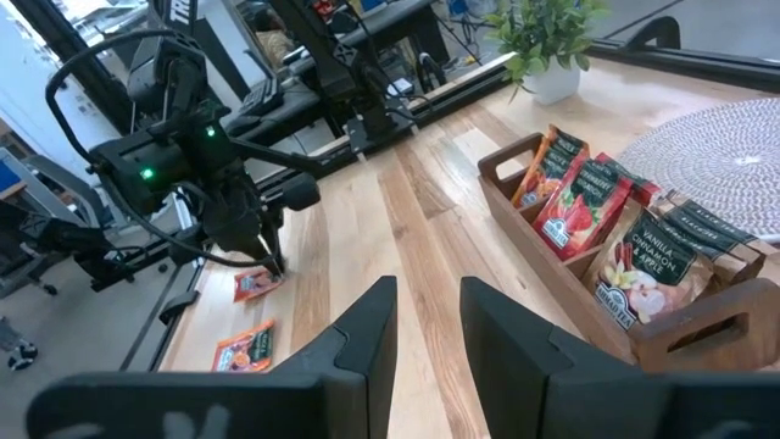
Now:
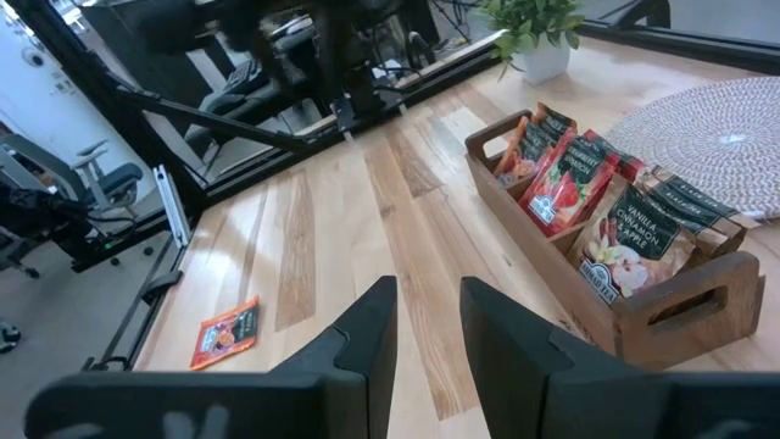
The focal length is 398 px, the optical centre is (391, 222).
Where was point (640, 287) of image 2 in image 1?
[658, 313]
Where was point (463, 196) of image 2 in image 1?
[477, 218]
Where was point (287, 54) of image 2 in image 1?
[300, 76]
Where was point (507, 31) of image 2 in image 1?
[517, 54]
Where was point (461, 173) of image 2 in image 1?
[474, 195]
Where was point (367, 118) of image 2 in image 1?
[380, 139]
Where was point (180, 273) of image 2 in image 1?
[197, 293]
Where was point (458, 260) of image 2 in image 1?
hidden
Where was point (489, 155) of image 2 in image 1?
[502, 177]
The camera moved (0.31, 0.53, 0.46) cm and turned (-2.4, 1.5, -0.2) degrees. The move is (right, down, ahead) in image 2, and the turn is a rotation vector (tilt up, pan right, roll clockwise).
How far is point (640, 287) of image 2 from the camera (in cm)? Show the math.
Match in image 1: (658, 313)
Lens distortion: small
Corrected for the turn = (658, 313) rotated by (2.4, -1.5, 0.2) degrees = (641, 295)
Shift in y = 295 - 287 = 8 px, too small to triangulate
Depth by eye ~ 21.4 cm
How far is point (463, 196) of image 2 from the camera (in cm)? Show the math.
Match in image 1: (477, 218)
Lens distortion: small
Corrected for the turn = (477, 218) rotated by (2.4, -1.5, 0.2) degrees = (466, 202)
Shift in y = 202 - 196 = 6 px, too small to triangulate
Depth by eye ~ 42.9 cm
